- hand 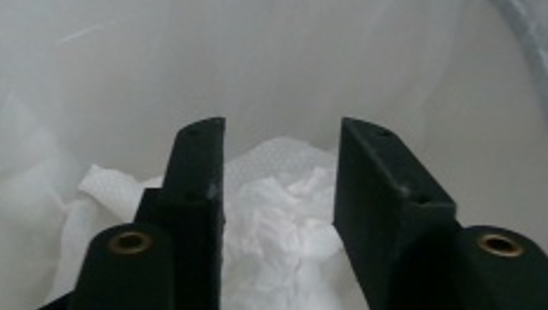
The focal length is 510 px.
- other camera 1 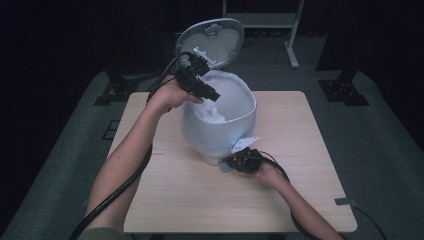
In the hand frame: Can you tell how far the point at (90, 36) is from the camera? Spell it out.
Twenty centimetres
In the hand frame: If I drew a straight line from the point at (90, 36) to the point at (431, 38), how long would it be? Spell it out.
Fourteen centimetres
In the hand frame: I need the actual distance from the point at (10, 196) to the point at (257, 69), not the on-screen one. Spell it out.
Twelve centimetres
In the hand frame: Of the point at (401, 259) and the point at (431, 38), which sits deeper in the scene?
The point at (431, 38)
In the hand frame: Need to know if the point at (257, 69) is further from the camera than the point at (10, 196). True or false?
True
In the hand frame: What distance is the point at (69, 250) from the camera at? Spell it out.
Twenty-three centimetres
